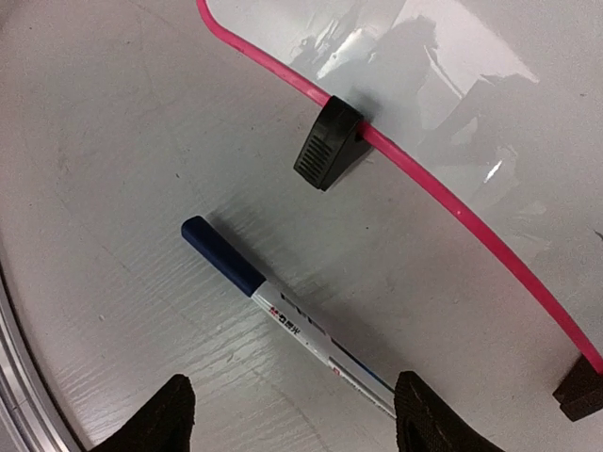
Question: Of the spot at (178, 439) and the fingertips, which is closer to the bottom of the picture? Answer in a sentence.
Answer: The spot at (178, 439) is closer to the bottom edge than the fingertips.

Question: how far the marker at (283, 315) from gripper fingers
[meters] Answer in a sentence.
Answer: The distance from the fingertips to the marker at (283, 315) is 0.039 m.

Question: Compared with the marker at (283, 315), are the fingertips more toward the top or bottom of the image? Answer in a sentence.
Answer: The fingertips are closer to the bottom edge than the marker at (283, 315).

